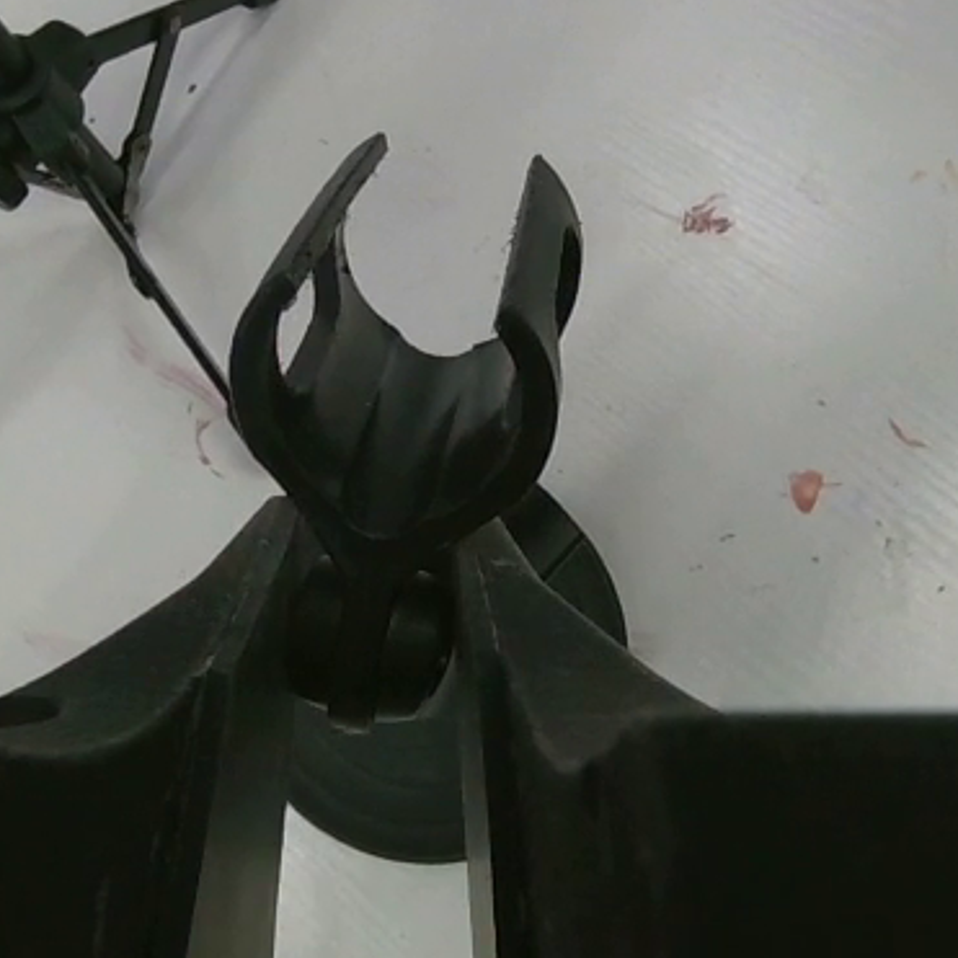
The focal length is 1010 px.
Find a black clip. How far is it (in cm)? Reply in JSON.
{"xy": [398, 445], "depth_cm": 12.8}
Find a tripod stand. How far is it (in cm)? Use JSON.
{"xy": [14, 96], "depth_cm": 26.4}
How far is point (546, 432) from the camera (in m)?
0.111
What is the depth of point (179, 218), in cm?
34.8
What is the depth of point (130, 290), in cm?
34.4
